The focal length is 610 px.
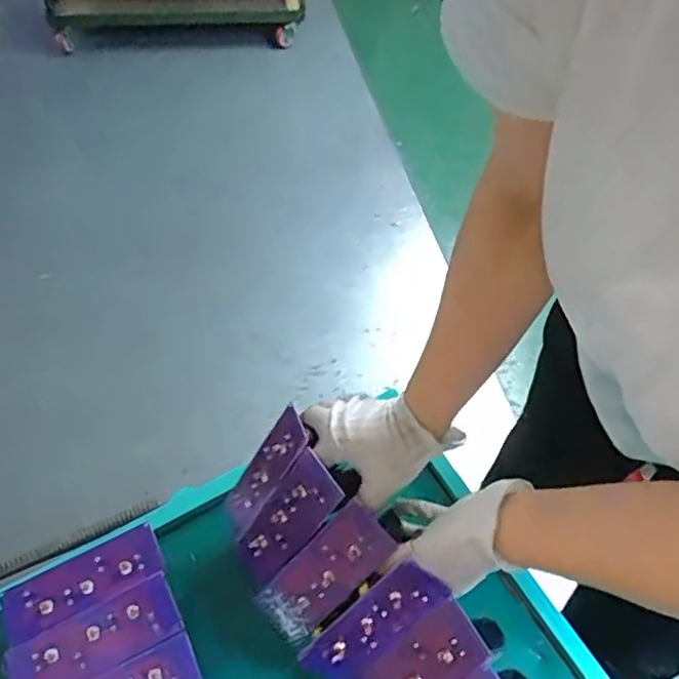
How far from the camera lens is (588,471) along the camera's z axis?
770 mm

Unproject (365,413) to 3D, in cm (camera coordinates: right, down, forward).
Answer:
(2.3, 6.6, 54.0)

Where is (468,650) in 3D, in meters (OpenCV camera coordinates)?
(0.101, 0.245, 0.482)

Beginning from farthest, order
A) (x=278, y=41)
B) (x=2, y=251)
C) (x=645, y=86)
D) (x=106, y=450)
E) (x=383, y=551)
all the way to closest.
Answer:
(x=278, y=41), (x=2, y=251), (x=106, y=450), (x=383, y=551), (x=645, y=86)

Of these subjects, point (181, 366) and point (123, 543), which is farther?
point (181, 366)

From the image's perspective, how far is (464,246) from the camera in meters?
0.474

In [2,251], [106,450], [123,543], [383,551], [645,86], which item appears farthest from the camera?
[2,251]

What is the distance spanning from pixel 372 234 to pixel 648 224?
144.7 cm

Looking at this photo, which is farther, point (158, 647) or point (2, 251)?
point (2, 251)

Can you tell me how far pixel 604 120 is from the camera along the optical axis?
0.847 feet

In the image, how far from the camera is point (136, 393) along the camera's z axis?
56.79 inches

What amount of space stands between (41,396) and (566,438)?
1131 millimetres

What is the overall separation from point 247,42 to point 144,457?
1.572m

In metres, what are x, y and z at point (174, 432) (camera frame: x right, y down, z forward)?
(-0.375, 0.211, 1.392)

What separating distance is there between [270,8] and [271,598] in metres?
2.214

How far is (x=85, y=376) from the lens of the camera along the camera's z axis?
1.448 metres

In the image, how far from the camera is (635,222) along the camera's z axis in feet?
0.875

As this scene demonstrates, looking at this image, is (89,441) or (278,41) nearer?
(89,441)

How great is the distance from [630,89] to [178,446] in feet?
4.191

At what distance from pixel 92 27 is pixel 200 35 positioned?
36.9 centimetres

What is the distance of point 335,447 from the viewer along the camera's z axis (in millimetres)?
534

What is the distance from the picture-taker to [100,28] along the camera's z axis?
2.126 metres

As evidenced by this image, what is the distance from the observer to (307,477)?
53.1 cm
